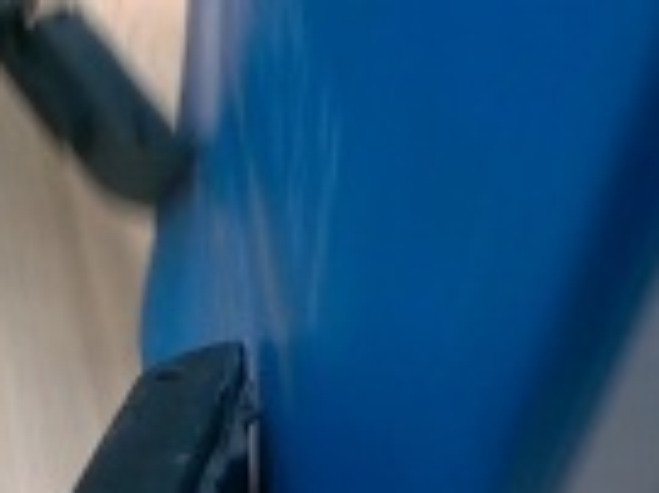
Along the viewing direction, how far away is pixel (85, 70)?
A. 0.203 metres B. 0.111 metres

A

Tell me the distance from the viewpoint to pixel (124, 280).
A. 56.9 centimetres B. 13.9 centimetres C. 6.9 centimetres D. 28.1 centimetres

D

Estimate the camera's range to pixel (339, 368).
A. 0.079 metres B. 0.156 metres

A

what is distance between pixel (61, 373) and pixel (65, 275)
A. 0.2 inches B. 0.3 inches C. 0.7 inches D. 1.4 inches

D

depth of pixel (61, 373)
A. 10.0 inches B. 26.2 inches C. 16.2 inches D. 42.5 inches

A

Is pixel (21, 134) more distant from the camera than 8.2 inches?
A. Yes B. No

A

